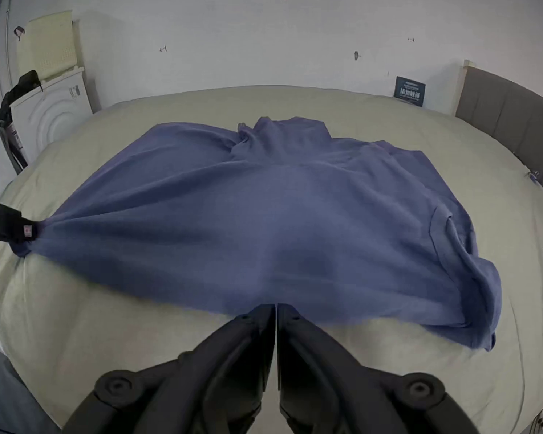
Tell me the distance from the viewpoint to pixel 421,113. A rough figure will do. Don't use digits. fifty-eight centimetres
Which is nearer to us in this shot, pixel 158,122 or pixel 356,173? pixel 356,173
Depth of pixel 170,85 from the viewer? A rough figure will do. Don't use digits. ninety-one centimetres
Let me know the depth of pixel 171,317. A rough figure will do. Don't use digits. sixteen centimetres
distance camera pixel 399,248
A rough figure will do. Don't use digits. nineteen centimetres
